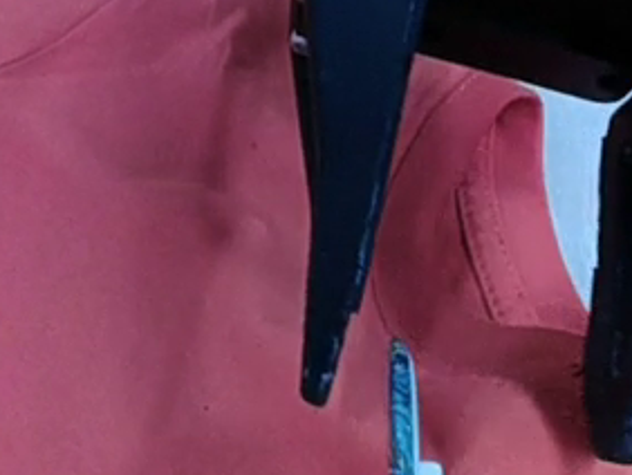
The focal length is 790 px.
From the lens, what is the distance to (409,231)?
0.225 metres

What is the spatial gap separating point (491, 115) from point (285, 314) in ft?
0.277

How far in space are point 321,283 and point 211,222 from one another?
108 millimetres

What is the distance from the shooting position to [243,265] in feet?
0.725

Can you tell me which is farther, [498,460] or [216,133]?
[216,133]

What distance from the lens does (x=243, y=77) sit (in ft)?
0.820

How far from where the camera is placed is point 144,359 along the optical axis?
208 mm

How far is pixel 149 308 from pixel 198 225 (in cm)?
2.8

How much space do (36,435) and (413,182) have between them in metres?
0.128

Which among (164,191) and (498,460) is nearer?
(498,460)

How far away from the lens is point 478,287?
0.710 ft

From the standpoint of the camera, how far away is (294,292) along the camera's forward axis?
217mm

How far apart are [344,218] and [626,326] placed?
58 mm

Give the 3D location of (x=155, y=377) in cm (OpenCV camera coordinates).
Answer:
(-4.3, 3.7, 20.6)

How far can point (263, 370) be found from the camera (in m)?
0.207

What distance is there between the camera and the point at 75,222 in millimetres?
225

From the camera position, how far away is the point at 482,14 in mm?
139

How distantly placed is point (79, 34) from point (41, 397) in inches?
4.87

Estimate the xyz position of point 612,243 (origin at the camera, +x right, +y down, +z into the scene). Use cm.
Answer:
(5.6, 0.2, 14.4)

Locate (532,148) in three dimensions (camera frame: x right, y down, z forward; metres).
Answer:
(0.065, -0.026, 0.232)
